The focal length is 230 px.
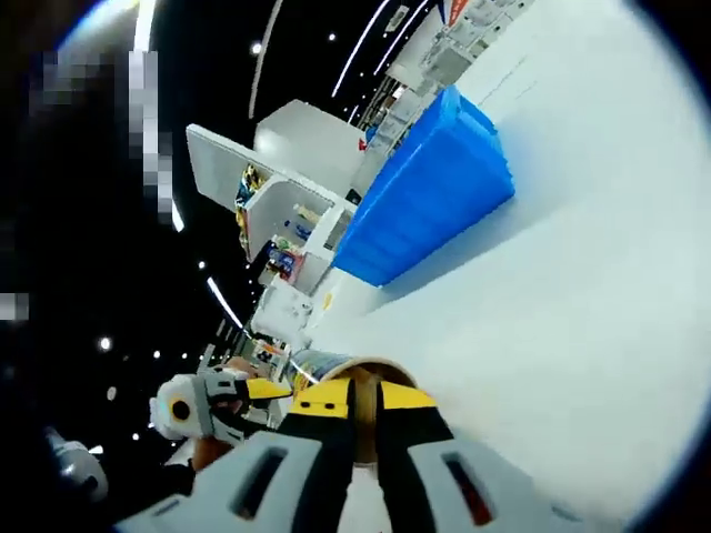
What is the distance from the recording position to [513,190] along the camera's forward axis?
0.14 metres

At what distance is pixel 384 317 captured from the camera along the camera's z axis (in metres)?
0.26

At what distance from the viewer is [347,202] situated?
1273mm

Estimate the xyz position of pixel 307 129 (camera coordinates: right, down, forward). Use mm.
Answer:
(-853, -1967, 2820)

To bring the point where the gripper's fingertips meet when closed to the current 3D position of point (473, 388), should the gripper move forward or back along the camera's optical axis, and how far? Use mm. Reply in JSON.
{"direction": "back", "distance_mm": 27}

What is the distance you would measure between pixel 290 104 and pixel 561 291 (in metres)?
4.12

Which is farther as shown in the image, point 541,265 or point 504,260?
point 504,260

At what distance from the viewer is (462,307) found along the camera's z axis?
5.71 inches

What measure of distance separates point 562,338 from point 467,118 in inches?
7.02

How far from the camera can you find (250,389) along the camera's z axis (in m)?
0.19

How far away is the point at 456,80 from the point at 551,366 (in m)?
2.42

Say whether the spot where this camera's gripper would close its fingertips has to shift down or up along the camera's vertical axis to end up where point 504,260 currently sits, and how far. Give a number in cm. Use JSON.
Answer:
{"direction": "up", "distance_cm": 6.0}

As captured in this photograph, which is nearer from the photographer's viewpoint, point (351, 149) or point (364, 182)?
point (364, 182)

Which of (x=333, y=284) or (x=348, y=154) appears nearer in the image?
(x=333, y=284)

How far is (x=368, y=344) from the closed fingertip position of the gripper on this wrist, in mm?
136

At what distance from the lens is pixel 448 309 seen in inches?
6.25

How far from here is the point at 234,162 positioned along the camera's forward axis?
3.867 ft

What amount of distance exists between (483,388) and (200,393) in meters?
0.29

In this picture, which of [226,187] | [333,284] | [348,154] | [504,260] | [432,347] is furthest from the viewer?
[348,154]

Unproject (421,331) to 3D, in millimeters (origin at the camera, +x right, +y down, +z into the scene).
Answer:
(42, 49, 175)

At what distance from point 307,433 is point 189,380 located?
243 millimetres

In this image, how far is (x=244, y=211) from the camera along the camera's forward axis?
1047 mm

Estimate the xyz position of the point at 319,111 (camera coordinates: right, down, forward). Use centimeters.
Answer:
(-77.6, -252.5, 310.9)

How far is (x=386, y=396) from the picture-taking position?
87 mm

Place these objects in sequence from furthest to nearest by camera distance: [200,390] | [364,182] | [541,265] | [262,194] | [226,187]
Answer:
[364,182] > [226,187] > [262,194] > [200,390] > [541,265]

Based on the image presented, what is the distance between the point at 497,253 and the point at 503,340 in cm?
6.0

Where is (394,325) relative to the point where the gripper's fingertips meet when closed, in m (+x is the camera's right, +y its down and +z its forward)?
(0.015, 0.000, 0.096)
